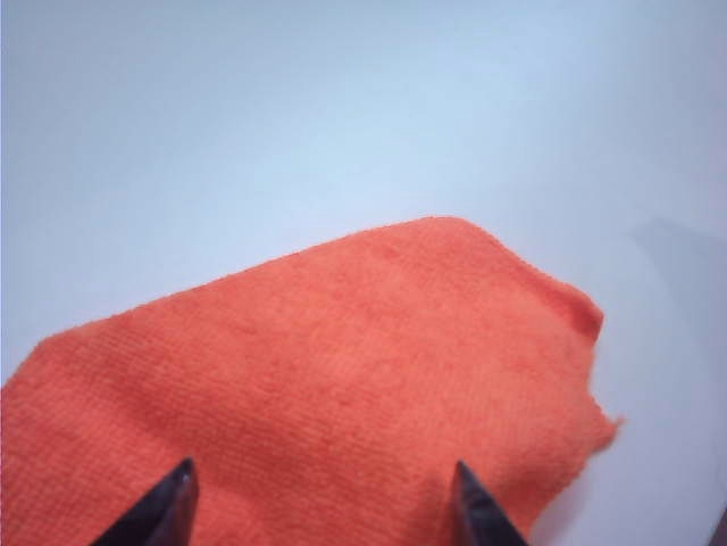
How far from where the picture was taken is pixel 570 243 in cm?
21.2

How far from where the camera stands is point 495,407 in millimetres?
148

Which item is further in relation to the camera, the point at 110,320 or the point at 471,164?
the point at 471,164

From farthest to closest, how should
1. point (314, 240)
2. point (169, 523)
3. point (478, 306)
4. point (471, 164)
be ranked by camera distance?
1. point (471, 164)
2. point (314, 240)
3. point (478, 306)
4. point (169, 523)

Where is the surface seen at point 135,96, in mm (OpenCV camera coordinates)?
(-96, -72, 209)

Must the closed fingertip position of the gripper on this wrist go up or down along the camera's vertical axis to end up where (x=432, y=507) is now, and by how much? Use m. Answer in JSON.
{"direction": "down", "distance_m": 0.019}

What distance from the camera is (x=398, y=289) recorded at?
0.164 meters

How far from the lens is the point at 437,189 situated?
214 millimetres

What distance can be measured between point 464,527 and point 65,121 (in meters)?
0.198

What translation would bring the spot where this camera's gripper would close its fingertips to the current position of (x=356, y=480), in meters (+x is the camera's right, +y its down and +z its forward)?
(0.005, 0.013, 0.032)

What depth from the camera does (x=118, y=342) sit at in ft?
0.458

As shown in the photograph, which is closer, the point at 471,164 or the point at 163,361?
the point at 163,361

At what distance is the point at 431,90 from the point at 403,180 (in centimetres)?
6.0

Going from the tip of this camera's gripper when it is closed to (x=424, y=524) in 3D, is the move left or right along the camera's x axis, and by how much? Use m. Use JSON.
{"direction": "right", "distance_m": 0.021}

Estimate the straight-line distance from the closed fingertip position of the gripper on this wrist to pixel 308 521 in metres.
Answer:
0.036

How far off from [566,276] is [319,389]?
11.4 centimetres

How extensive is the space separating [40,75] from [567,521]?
249mm

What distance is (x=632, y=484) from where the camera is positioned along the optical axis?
165mm

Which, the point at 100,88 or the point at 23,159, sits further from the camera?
the point at 100,88

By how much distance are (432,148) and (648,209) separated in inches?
3.94

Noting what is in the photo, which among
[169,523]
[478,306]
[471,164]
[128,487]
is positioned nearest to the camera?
[169,523]

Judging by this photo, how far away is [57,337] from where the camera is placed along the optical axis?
0.461ft

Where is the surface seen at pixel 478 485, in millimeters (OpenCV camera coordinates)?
(18, 36, 88)

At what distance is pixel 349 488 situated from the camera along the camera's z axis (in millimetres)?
126

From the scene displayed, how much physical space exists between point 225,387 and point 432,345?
6.1 centimetres

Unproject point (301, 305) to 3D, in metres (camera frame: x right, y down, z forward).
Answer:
(-0.021, 0.009, 0.154)

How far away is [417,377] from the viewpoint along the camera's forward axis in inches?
5.80
